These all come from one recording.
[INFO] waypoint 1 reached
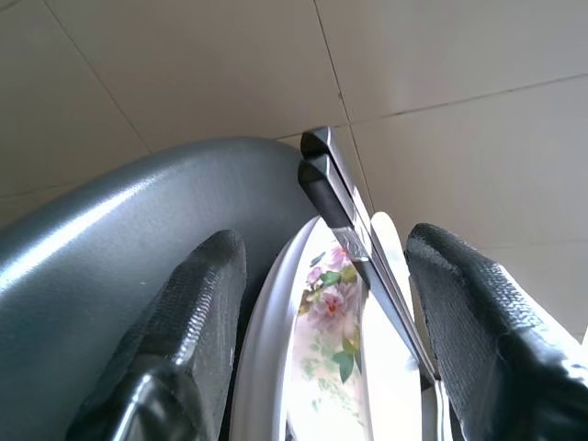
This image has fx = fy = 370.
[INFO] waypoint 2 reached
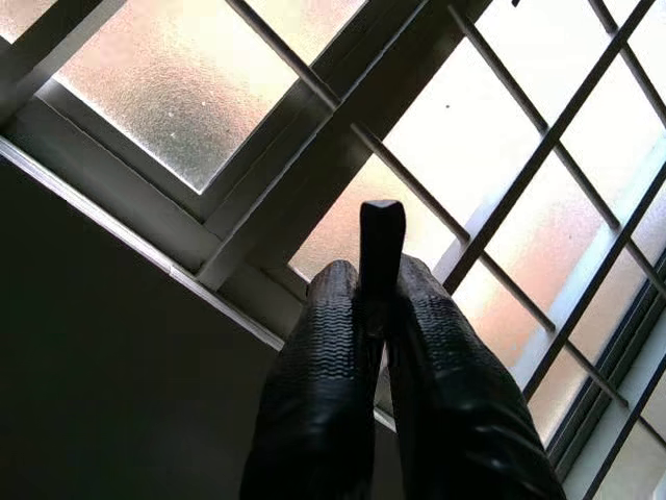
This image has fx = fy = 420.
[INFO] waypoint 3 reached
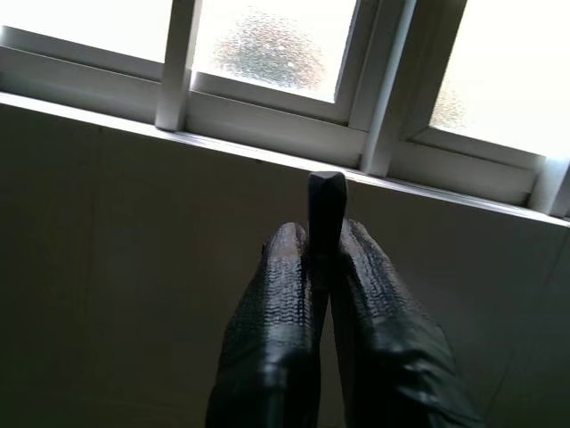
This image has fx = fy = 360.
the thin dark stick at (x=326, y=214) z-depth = 8.0cm
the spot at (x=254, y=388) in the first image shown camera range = 11.8cm
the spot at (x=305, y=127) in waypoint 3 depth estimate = 36.9cm
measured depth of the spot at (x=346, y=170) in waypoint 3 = 35.5cm
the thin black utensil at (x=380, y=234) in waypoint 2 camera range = 7.7cm
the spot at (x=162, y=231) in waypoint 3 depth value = 29.3cm
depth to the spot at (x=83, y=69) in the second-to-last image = 34.6cm
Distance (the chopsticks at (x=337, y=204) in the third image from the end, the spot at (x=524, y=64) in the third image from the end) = 29.4cm
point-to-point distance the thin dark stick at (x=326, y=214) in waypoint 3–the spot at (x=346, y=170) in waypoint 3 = 28.2cm
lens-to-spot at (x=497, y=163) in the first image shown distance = 36.7cm
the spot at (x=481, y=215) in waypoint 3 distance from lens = 31.1cm
